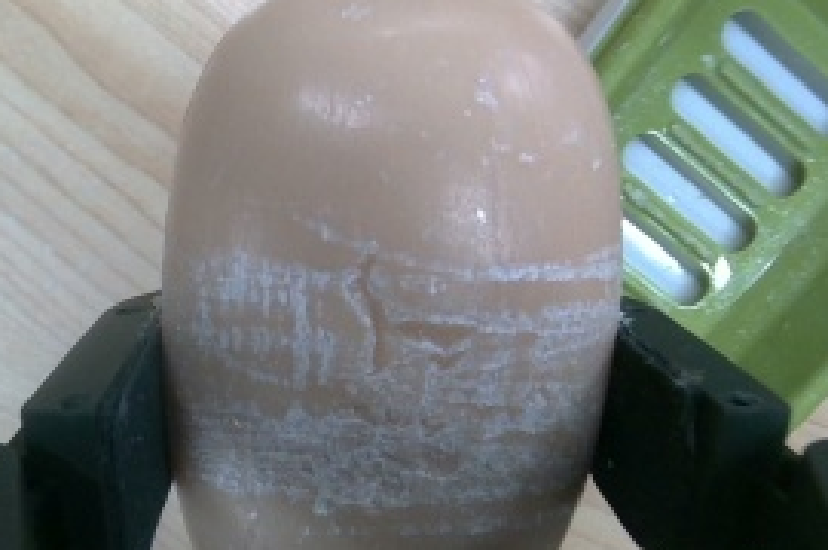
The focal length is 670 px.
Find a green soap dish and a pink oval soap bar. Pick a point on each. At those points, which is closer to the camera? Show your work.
Green soap dish: at (789, 62), depth ≈ 16.1 cm
Pink oval soap bar: at (395, 249), depth ≈ 7.0 cm
Comparison: 7.0 < 16.1
Closer to the camera: pink oval soap bar
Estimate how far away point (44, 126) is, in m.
0.170
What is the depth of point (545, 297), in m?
0.074
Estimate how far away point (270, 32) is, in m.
0.074
